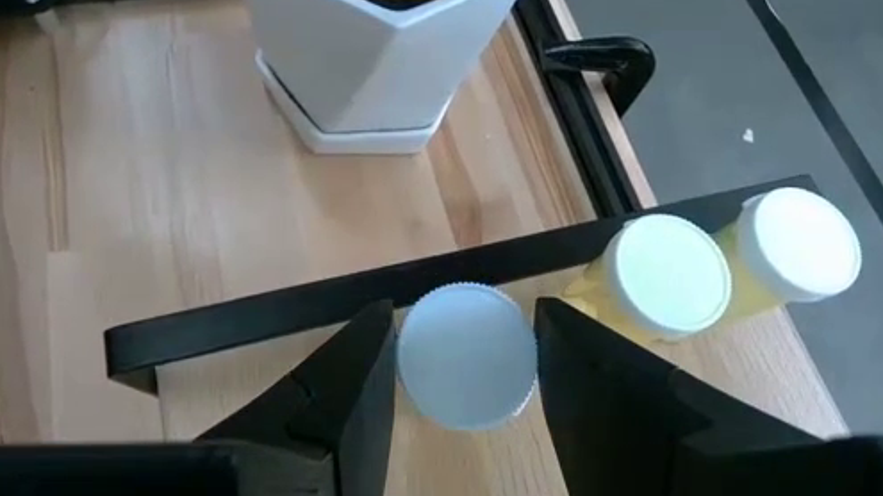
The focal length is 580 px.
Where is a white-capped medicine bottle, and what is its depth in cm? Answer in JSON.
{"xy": [464, 355], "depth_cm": 9.9}
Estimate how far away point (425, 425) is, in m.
0.160
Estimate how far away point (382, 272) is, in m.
0.142
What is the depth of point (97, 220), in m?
0.319
